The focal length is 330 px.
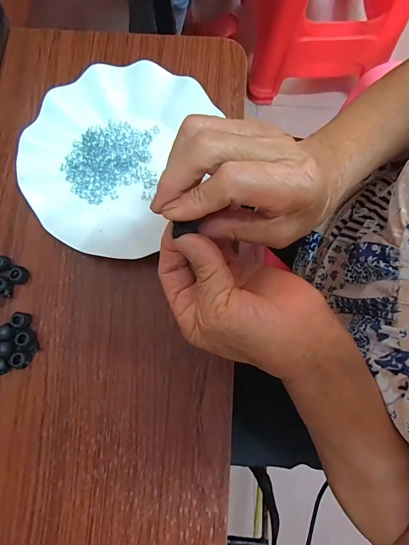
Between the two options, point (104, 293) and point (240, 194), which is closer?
point (240, 194)

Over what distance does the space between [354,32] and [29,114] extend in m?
0.76

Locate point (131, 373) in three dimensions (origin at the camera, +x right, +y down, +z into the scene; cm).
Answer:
(-6.2, 8.6, 28.5)

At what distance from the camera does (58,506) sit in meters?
0.27

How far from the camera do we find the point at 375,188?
0.31 m

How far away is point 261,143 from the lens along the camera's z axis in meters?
0.17

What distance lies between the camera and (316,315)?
0.633 feet

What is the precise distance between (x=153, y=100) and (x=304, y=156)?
20.0 centimetres

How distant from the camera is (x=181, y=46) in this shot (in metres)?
0.34

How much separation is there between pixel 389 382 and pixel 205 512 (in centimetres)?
17.5

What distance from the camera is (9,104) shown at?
338 millimetres

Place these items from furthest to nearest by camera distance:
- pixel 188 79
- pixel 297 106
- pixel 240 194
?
pixel 297 106, pixel 188 79, pixel 240 194

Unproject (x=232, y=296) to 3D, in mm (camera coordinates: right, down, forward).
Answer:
(16, 13, 191)

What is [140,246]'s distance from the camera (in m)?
0.28

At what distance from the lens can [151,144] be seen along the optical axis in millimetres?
314

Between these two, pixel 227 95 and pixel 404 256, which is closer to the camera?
pixel 404 256

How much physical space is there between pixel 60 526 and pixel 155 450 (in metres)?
0.09

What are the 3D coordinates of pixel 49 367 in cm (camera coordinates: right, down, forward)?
(-13.4, 8.1, 28.7)

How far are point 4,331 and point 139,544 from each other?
0.667 feet

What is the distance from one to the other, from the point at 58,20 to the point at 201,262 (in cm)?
125.4

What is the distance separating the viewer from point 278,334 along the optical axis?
18.1 centimetres

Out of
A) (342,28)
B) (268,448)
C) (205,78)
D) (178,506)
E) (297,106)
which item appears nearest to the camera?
(178,506)

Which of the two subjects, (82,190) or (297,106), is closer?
(82,190)
